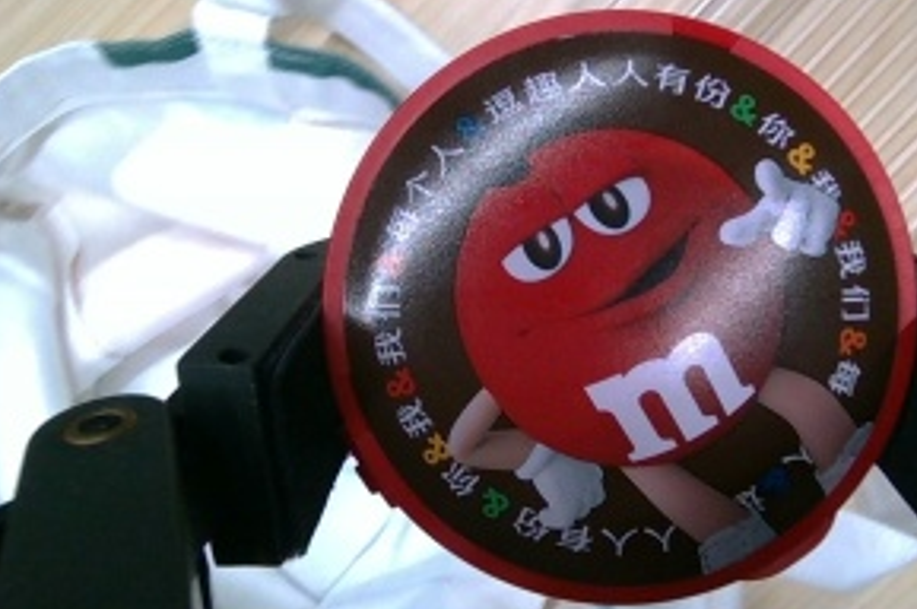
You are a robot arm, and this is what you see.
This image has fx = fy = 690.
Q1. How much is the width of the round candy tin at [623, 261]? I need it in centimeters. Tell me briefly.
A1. The round candy tin at [623, 261] is roughly 6.5cm across.

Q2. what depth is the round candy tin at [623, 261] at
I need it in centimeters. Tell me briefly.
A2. The z-distance from the camera to the round candy tin at [623, 261] is 7.4cm.

